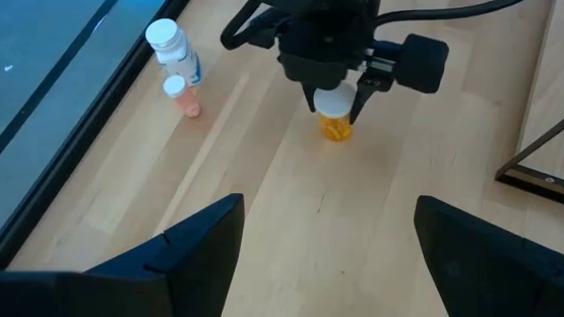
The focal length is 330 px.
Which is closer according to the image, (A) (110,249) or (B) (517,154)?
(B) (517,154)

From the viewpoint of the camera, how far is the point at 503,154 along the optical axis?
1.184ft

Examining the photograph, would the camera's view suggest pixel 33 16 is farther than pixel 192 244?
Yes

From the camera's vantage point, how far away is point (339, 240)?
354mm

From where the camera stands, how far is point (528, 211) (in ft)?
1.094

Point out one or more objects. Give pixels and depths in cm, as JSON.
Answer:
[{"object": "orange bottle", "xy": [334, 123], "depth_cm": 36.5}]

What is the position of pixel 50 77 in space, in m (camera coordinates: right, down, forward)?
(-1.189, -0.416, 1.740)

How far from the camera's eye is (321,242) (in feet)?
1.169

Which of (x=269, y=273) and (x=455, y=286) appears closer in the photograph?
(x=455, y=286)

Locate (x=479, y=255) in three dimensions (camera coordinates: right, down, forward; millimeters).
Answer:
(44, 22, 71)

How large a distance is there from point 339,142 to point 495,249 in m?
0.335

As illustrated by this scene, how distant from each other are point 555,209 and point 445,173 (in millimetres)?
115

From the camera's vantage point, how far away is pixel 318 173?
388 mm

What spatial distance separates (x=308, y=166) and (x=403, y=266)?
0.152m

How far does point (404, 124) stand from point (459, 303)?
13.47 inches

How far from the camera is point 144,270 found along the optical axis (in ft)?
0.202

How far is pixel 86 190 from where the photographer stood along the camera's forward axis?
0.424 metres

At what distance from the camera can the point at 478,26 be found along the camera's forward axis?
1.424ft
